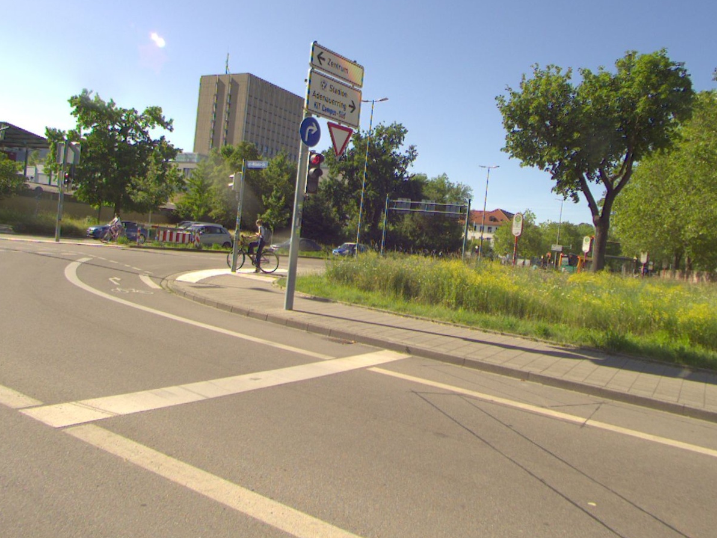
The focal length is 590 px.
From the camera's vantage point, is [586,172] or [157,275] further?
[586,172]

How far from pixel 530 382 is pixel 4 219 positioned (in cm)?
4593

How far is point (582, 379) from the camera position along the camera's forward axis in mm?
8688

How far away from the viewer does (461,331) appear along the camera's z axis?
11939mm

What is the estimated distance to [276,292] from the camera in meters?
15.2

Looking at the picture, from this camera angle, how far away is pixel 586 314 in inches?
500

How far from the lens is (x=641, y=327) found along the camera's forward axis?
12.2 m

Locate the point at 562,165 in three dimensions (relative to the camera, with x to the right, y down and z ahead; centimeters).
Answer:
(858, -418, 2497)

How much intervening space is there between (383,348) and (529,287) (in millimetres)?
6908

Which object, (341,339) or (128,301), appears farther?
(128,301)

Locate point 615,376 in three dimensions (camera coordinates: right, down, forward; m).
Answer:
(3.91, 1.56, 9.08)

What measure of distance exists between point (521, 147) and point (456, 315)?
50.8 ft

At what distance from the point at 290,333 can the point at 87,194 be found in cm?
5081

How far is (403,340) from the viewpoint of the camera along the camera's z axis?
10.2 m

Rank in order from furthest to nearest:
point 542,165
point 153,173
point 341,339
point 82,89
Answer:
point 82,89 > point 153,173 > point 542,165 > point 341,339

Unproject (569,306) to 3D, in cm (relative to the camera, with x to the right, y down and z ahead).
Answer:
(469, 79, 1321)

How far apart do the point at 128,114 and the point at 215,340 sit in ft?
175

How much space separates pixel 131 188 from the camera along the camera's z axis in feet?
165

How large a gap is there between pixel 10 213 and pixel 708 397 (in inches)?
1941

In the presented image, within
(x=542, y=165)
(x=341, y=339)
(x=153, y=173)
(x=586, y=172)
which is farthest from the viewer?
(x=153, y=173)

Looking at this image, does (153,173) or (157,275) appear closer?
(157,275)

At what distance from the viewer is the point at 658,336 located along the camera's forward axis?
1163 cm

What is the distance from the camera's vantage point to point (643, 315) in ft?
40.1
